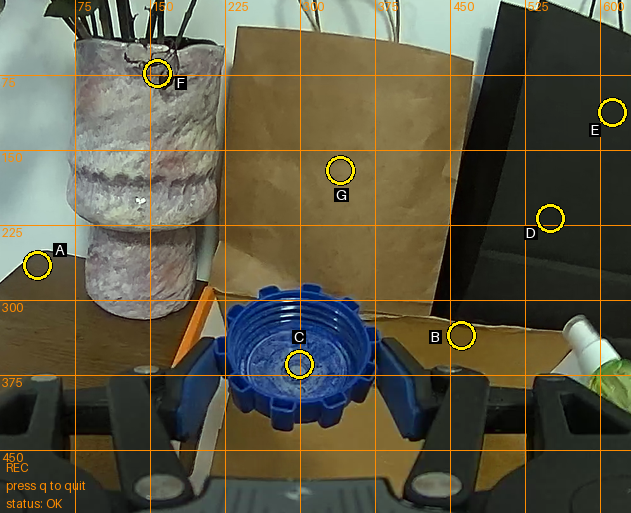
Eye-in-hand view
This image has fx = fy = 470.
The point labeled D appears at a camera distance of 14 in.
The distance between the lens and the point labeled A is 18 in.
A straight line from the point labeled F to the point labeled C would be 10 in long.
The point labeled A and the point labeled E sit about 22 in from each other.
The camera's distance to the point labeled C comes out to 6 in.
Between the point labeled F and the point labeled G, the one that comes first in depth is the point labeled F.
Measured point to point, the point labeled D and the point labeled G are 7 in apart.
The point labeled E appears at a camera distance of 12 in.
